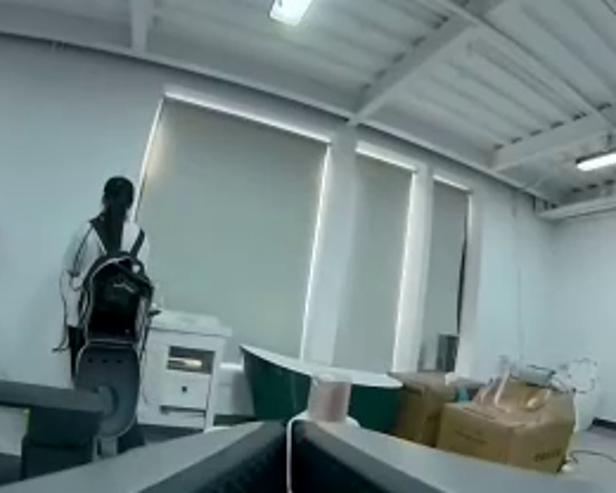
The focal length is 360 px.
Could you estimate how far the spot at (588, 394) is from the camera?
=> Roughly 3.44 m
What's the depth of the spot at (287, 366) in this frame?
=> Roughly 2.41 m
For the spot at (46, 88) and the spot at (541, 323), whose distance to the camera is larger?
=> The spot at (541, 323)
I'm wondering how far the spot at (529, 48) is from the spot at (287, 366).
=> Roughly 2.96 m
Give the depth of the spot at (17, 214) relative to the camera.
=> Roughly 2.36 m
